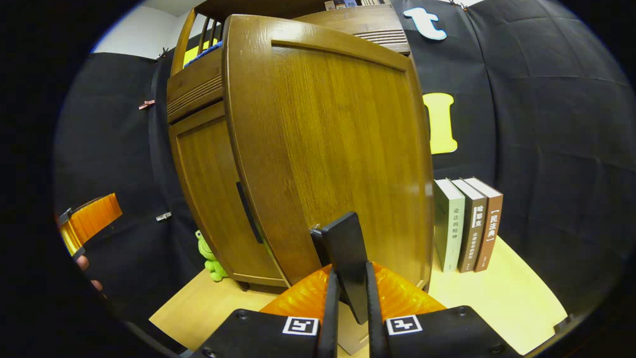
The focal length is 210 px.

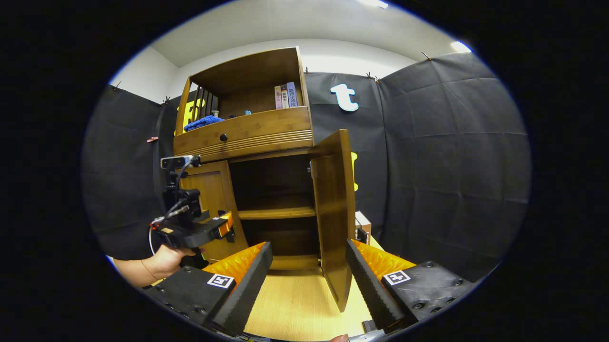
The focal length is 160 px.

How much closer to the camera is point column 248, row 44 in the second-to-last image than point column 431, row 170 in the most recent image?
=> 23.7 inches
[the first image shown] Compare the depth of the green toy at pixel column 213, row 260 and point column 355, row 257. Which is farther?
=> The green toy at pixel column 213, row 260
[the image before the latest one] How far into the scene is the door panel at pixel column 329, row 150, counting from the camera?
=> 6.0 inches
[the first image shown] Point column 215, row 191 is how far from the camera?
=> 16.3 inches
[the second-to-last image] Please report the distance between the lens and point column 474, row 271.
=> 15.4 inches
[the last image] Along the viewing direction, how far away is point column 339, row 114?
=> 39.2 inches
